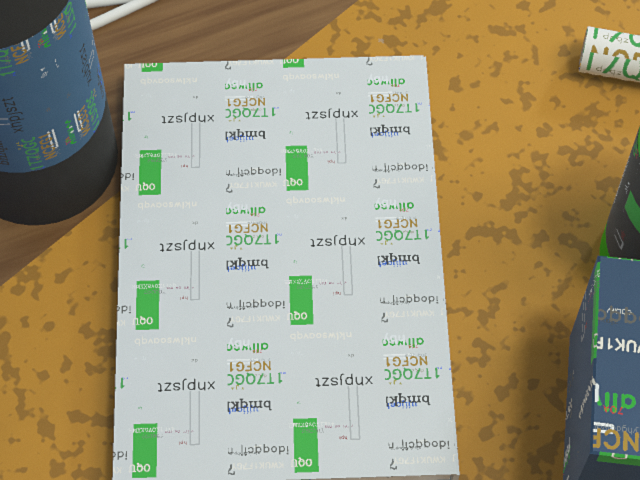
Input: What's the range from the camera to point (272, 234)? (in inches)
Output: Seen from the camera, point (272, 234) lies at a depth of 22.6 in.
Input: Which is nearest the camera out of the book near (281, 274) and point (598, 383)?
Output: Between the book near (281, 274) and point (598, 383), the one closer to the camera is point (598, 383).
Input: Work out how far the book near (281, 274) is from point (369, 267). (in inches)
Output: As the crow flies, the book near (281, 274) to point (369, 267) is 1.3 in.
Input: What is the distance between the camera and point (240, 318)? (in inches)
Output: The distance between the lens and point (240, 318) is 21.9 in.
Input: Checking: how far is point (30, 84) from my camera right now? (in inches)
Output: The picture puts point (30, 84) at a depth of 20.1 in.
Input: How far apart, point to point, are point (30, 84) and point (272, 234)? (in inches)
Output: Between point (30, 84) and point (272, 234), the distance is 4.4 in.
